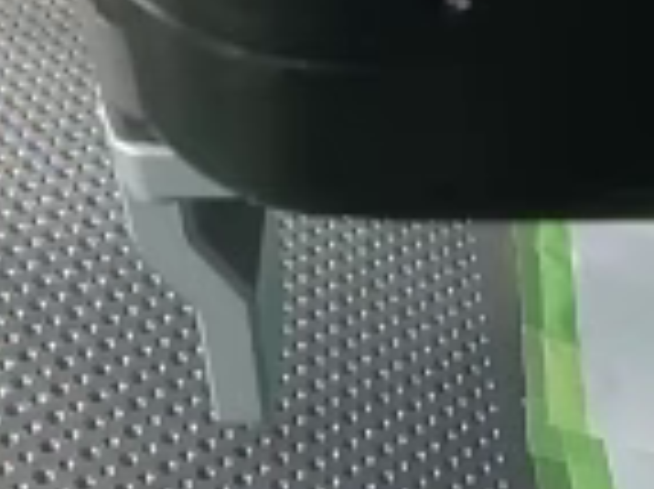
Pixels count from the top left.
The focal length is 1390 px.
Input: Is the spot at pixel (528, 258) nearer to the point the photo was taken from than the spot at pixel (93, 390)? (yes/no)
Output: no
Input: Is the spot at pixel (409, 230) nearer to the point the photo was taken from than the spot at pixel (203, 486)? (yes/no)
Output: no
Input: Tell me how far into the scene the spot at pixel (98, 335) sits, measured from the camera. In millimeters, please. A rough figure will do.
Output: 779 millimetres
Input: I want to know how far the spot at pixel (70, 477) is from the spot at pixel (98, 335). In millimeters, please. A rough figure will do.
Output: 104 millimetres
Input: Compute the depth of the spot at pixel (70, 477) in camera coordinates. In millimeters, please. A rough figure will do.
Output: 698 millimetres
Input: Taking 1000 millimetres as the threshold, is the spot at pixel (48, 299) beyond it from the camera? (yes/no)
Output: no
